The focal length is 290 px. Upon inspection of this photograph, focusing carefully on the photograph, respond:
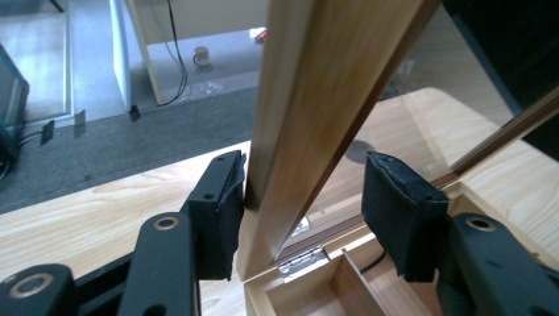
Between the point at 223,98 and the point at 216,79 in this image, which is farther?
the point at 216,79

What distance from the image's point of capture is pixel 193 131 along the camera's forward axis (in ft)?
4.661

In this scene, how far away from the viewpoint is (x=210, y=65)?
187.4 cm

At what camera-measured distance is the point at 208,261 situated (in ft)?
0.250

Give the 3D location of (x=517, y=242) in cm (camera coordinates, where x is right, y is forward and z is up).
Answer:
(5.1, 6.1, -1.8)

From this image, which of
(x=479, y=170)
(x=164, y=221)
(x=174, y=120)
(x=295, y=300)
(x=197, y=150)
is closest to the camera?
(x=164, y=221)

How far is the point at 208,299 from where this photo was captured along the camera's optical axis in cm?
26.2

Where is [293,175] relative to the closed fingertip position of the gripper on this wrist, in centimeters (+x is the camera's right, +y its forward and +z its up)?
(-0.6, -3.7, 0.3)

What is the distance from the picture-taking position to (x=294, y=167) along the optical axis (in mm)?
73

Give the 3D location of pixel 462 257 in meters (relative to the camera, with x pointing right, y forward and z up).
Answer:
(0.039, 0.061, -0.021)

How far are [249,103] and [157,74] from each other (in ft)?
2.050

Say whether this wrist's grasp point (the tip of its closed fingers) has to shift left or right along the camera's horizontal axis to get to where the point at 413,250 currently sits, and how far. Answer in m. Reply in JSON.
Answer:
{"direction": "right", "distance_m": 0.026}

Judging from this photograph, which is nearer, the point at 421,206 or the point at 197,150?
the point at 421,206

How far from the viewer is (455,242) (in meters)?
0.065

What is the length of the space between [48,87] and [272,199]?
2.044 m

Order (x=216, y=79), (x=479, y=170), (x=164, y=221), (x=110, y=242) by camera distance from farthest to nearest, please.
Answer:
(x=216, y=79) → (x=479, y=170) → (x=110, y=242) → (x=164, y=221)

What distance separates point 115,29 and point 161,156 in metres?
0.652

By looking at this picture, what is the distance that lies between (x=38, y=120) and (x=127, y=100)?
1.385 ft

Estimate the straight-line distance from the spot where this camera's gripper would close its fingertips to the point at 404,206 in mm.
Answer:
44

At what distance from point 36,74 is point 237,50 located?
48.54 inches

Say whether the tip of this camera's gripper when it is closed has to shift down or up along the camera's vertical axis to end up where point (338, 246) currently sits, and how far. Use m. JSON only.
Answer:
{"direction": "down", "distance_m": 0.063}

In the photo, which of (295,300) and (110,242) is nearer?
(295,300)

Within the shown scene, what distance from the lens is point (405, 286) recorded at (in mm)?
277

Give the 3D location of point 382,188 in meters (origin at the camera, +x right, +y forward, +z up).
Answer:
(0.032, 0.089, -0.010)

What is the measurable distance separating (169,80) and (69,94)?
1.756 feet

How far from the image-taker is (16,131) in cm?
125.6

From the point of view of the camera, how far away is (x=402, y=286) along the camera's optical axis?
10.92 inches
